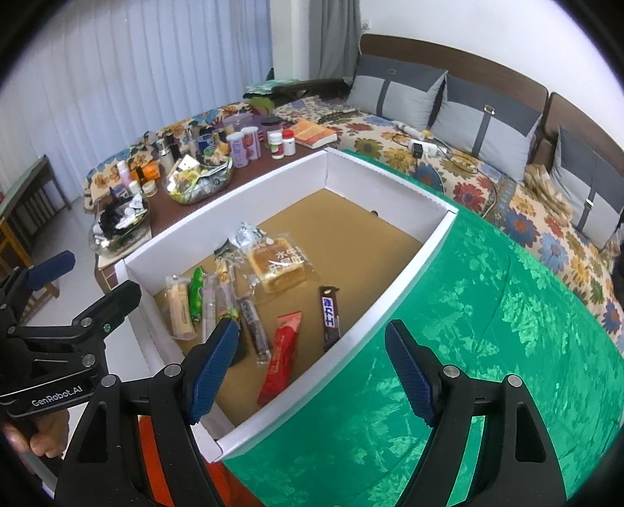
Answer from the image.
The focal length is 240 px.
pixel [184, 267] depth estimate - 16.1 inches
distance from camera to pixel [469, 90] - 32.5 inches
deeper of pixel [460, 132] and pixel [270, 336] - pixel [460, 132]
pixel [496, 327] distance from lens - 12.3 inches
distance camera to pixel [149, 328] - 9.9 inches
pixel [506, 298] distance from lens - 13.7 inches
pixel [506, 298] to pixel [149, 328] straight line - 23.4 inches
